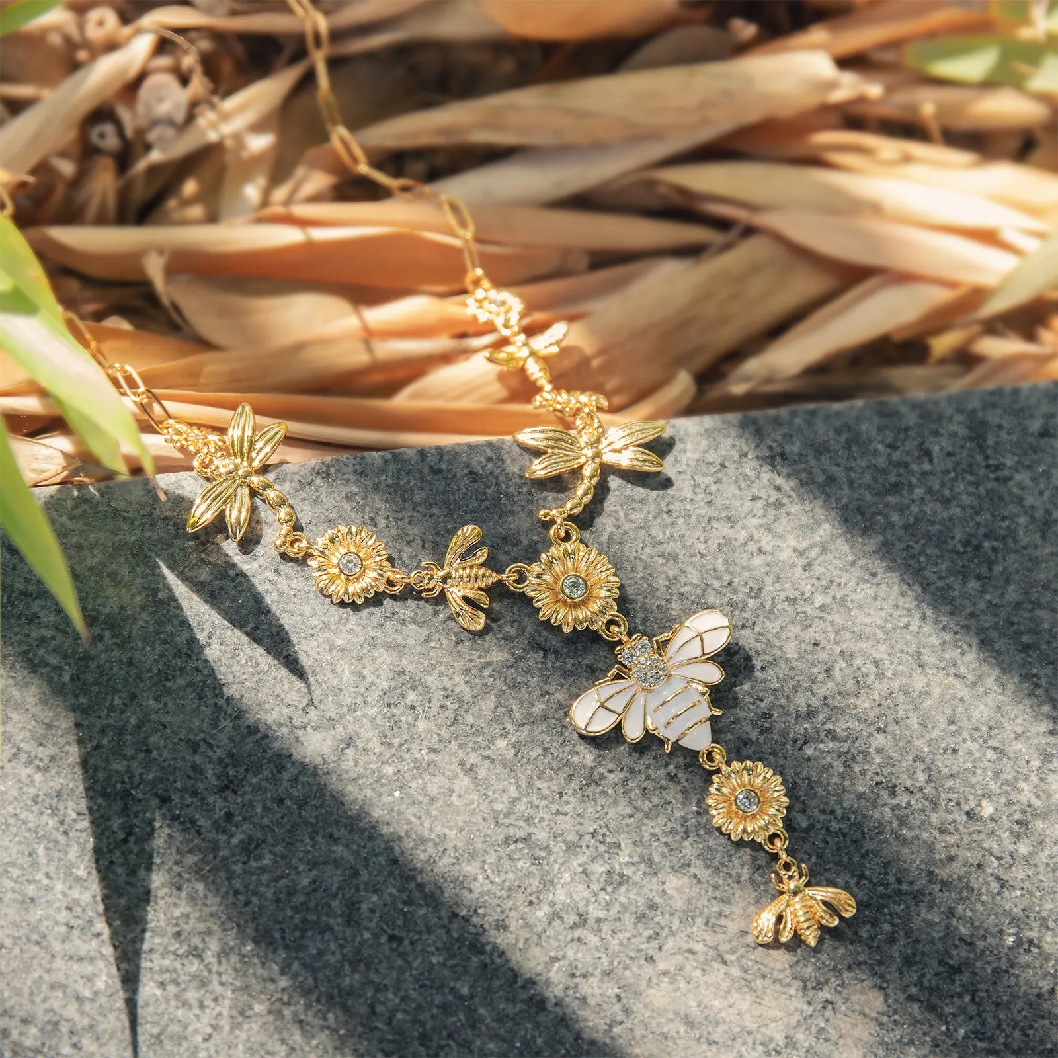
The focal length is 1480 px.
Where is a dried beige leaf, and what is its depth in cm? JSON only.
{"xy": [293, 254], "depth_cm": 25.6}
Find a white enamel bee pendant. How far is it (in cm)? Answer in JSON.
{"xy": [660, 686], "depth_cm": 22.5}
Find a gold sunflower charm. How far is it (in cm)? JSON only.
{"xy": [572, 586], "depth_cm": 22.8}
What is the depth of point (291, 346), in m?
0.248
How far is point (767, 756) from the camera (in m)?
0.228
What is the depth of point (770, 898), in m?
0.222
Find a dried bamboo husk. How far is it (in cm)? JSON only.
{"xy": [606, 158], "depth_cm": 26.9}
